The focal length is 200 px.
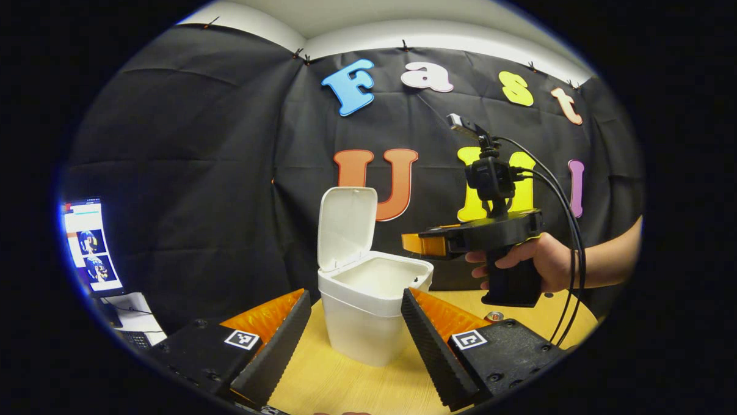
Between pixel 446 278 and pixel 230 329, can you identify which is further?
pixel 446 278

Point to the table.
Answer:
(339, 378)

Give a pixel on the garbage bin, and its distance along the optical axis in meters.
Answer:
[369,304], 0.269 meters

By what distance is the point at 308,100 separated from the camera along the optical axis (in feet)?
2.425

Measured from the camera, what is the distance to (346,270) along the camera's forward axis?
0.399 metres

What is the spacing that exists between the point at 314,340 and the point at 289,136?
85.0cm

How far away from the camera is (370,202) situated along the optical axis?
18.38 inches

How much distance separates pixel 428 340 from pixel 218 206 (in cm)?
74.1

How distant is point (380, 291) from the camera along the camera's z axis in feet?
1.601

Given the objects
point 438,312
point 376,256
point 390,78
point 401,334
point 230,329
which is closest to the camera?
point 230,329

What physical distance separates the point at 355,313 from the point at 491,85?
3.481 ft

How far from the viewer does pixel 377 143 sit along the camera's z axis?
27.55 inches

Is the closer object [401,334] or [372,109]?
[401,334]

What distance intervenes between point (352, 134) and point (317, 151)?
0.159 meters

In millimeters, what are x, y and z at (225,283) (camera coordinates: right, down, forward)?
(-553, 333, 549)

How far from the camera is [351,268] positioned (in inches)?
16.26

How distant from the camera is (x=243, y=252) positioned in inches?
24.74

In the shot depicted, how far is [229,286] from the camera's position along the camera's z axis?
0.563m

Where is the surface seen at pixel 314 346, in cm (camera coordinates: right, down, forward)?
(-14.5, 43.2, 38.9)
